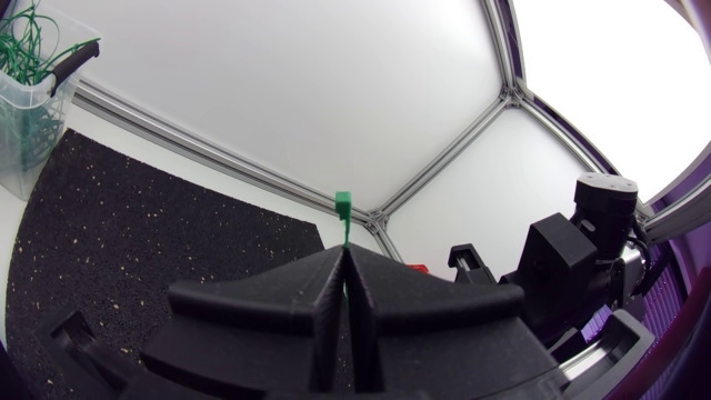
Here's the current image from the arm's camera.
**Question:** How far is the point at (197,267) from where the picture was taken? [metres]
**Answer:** Approx. 0.296 metres.

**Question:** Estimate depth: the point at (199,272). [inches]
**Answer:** Approx. 11.5 inches.

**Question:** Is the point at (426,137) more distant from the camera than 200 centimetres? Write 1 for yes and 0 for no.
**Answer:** 0

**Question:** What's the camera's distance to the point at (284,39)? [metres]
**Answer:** Approx. 0.418 metres.

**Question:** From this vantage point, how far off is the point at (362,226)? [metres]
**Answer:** Approx. 0.932 metres.

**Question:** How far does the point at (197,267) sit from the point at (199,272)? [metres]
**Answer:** Approx. 0.009 metres.

